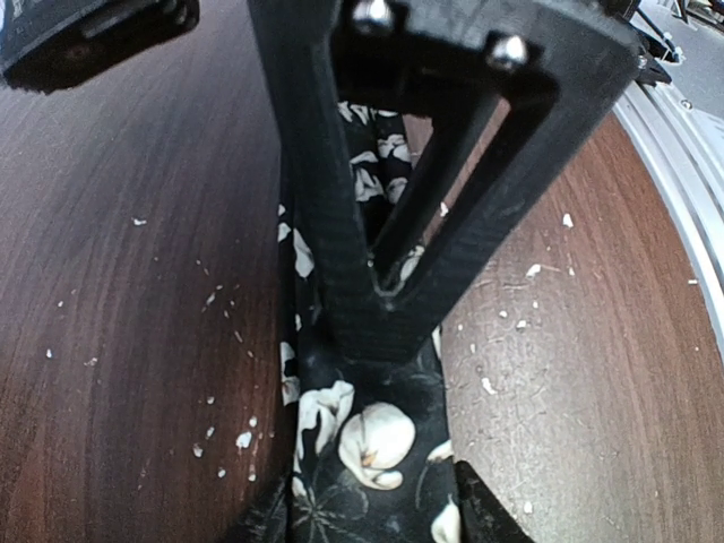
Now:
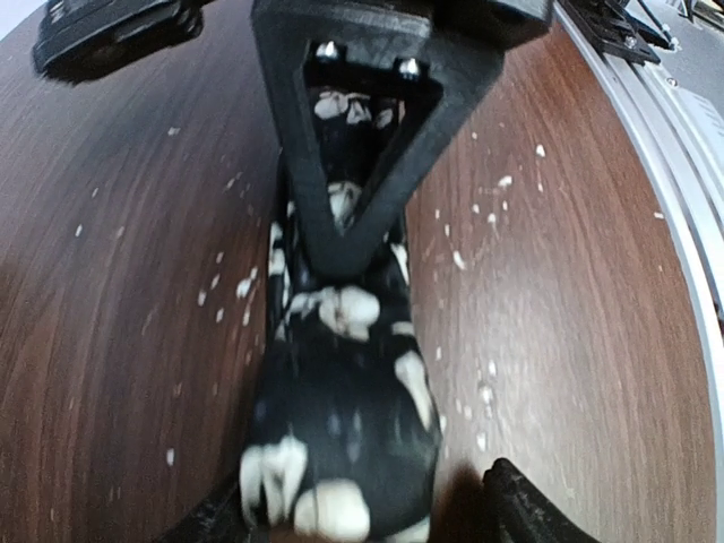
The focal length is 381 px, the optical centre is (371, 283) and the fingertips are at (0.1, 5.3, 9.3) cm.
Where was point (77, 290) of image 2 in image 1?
[59, 429]
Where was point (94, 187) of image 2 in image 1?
[60, 296]
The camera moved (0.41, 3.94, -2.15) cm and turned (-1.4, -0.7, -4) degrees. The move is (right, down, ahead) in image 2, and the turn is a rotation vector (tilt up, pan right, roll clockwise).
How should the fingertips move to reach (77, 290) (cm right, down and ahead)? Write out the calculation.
In image 1: (59, 429)
Lens distortion: too large to triangulate
Depth ≈ 12.2 cm
Right of the camera ≈ -11.8 cm
Down from the camera ≈ 0.3 cm
Offset = (right, down, depth) − fingertips = (-11.8, 0.3, 12.2) − (0.1, 5.3, 9.3) = (-11.9, -5.0, 2.9) cm
Between the fingers? no
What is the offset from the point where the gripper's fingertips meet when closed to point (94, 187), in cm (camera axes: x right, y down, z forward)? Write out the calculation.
In image 1: (60, 296)
Lens distortion: too large to triangulate
Depth ≈ 14.6 cm
Right of the camera ≈ -13.3 cm
Down from the camera ≈ -4.6 cm
Offset = (right, down, depth) − fingertips = (-13.3, -4.6, 14.6) − (0.1, 5.3, 9.3) = (-13.4, -9.9, 5.3) cm
Between the fingers? no
